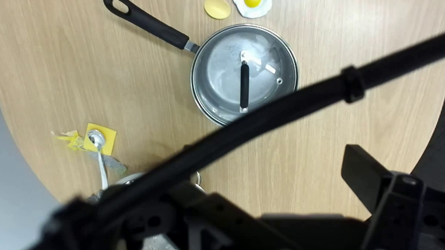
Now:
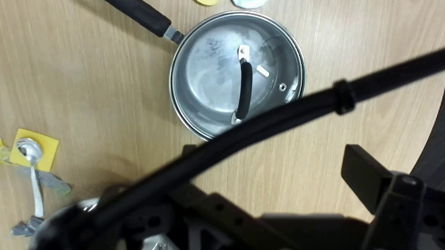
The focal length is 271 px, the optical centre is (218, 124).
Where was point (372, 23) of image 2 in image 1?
[367, 18]
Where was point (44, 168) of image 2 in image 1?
[107, 152]
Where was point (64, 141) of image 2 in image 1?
[120, 132]
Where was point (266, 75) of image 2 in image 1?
[272, 71]
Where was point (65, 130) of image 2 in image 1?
[120, 123]
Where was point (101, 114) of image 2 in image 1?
[145, 109]
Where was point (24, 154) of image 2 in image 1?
[93, 142]
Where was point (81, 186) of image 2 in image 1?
[134, 166]
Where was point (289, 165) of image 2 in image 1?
[301, 147]
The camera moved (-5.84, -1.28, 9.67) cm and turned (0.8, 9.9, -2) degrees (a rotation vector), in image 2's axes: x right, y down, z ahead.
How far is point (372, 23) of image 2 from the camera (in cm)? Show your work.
Same point in image 1: (367, 18)
Lens distortion: small
Corrected for the turn = (367, 18) rotated by (-0.8, -9.9, 2) degrees = (313, 34)
Disparity in x = 313 - 372 = -59 px
Pixels from centre = 313 - 218 = 95 px
Depth = (focal length * move right - pixels from centre * move ahead) / disparity = (271 * (-5.84) - 95 * 9.67) / (-59) = (-1582.64 - 918.65) / (-59) = -2501.29 / (-59) = 42.4 cm
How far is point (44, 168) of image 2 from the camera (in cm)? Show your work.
Same point in image 1: (107, 152)
Lens distortion: small
Corrected for the turn = (107, 152) rotated by (-0.8, -9.9, 2) degrees = (46, 154)
Disparity in y = 154 - 168 = -14 px
Pixels from centre = 154 - 124 = 30 px
Depth = (focal length * move down - pixels from centre * move ahead) / disparity = (271 * (-1.28) - 30 * 9.67) / (-14) = (-346.88 - 290.1) / (-14) = -636.98 / (-14) = 45.5 cm
